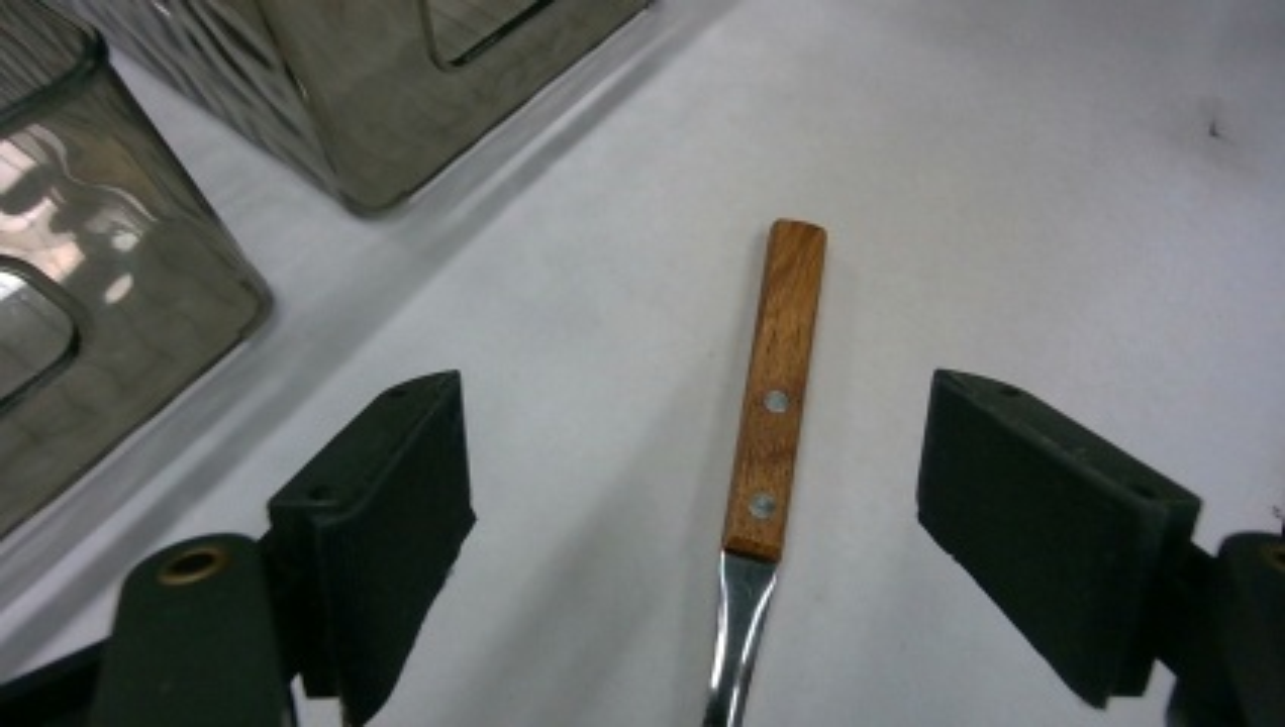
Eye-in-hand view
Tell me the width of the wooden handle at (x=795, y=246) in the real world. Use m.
0.013 metres

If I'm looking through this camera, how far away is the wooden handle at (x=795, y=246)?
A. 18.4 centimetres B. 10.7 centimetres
A. 18.4 centimetres

